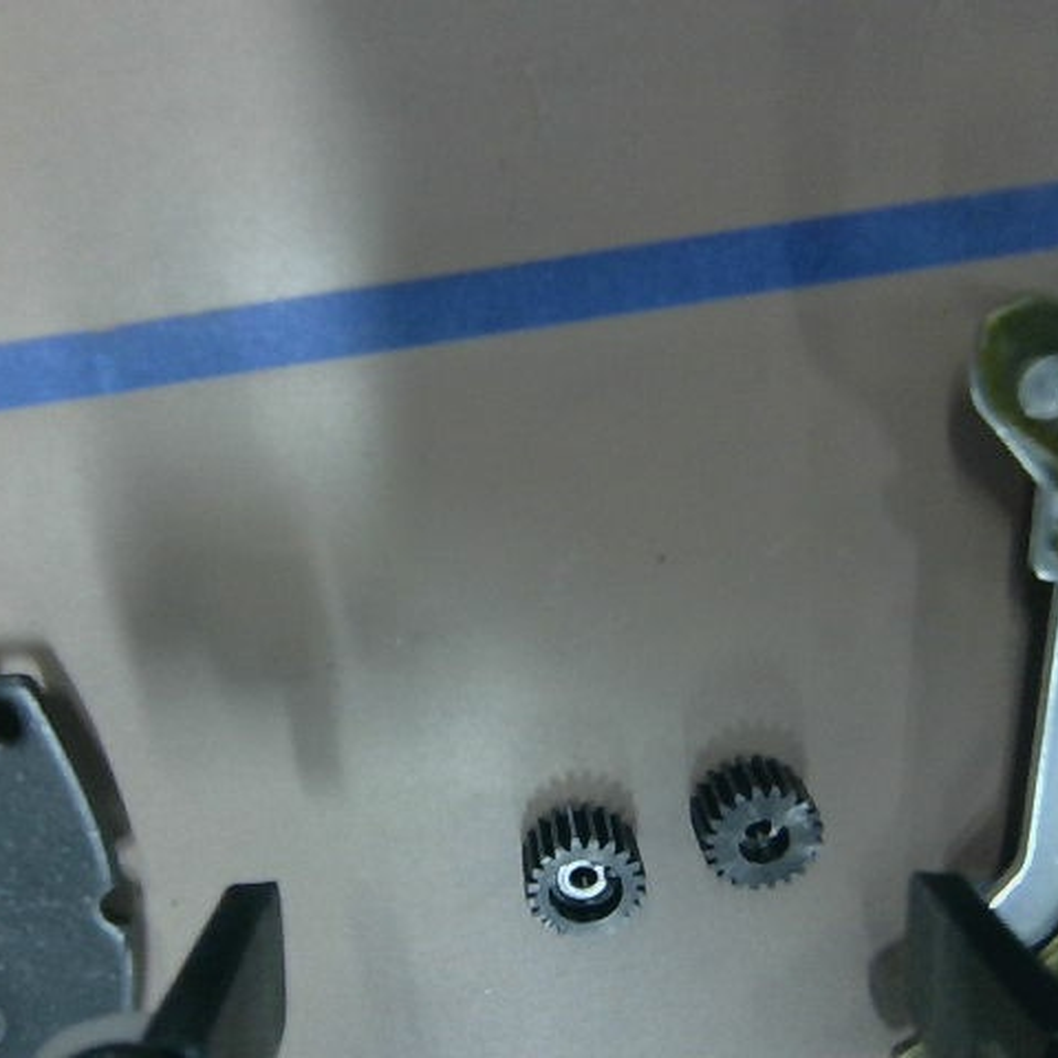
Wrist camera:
The physical width of the gear seen at column 754, row 814 comes out to 21 millimeters.
From where the picture was taken, the gear seen at column 754, row 814 is about 178 millimeters away.
